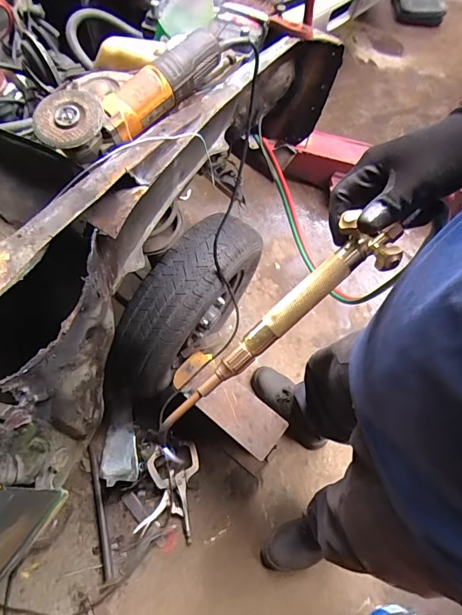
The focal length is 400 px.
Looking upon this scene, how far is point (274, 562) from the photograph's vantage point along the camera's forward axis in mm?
1152

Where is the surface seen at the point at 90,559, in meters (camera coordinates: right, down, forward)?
(-0.394, 0.701, 1.132)

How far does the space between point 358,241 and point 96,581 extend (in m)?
1.177

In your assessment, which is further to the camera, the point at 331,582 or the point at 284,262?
the point at 284,262

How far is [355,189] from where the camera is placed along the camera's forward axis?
408 millimetres

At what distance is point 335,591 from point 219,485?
413 millimetres

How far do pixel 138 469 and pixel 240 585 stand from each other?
42.2 cm

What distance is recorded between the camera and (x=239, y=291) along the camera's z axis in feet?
4.245

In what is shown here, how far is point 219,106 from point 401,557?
0.683 meters

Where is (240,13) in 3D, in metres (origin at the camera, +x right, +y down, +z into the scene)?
(0.020, -0.639, 0.847)

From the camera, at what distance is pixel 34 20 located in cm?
91.7

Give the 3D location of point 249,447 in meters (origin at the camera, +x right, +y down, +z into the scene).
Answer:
(0.048, 0.366, 1.069)

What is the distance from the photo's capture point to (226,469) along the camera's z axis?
1.281 m

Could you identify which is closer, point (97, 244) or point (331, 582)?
point (97, 244)

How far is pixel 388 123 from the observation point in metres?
2.184

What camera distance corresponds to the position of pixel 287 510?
124.5cm

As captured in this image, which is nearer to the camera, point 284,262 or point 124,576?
point 124,576

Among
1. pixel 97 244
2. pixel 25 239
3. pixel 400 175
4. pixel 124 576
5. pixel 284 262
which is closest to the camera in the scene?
pixel 400 175

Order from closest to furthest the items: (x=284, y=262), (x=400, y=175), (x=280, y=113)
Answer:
(x=400, y=175) < (x=280, y=113) < (x=284, y=262)

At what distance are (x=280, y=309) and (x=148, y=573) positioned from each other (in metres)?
1.059

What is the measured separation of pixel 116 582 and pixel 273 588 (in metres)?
0.429

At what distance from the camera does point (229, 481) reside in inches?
49.78

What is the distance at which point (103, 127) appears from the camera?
0.485 meters
